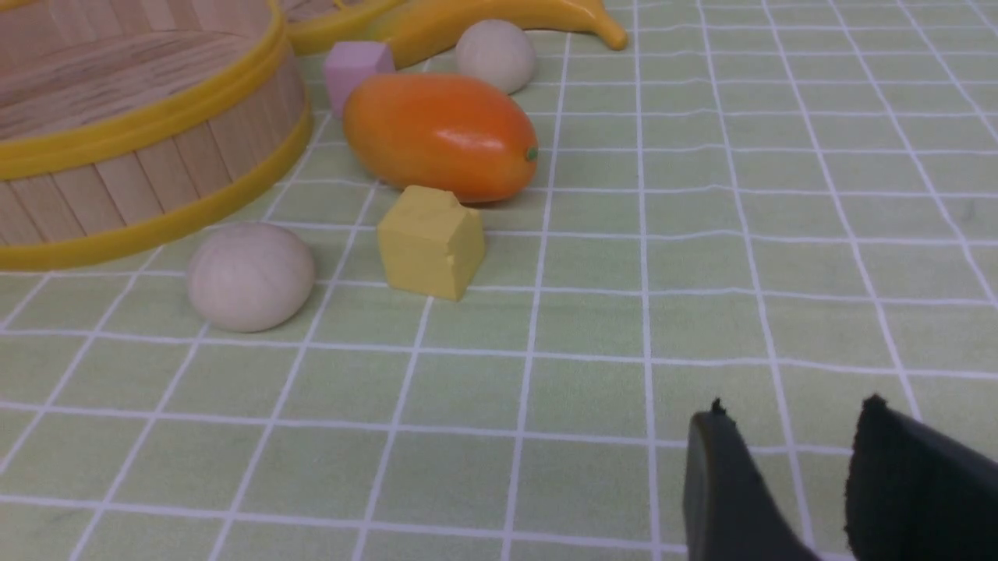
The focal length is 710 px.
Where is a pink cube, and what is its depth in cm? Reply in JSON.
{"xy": [359, 59], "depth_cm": 42.2}
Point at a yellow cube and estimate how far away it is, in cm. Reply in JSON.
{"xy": [431, 232], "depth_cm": 30.0}
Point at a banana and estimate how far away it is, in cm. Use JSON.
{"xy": [421, 28], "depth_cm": 48.6}
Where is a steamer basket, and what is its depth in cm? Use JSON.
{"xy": [157, 111], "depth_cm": 33.0}
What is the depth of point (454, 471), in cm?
25.5
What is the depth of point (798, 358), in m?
0.283
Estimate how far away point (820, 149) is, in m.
0.389
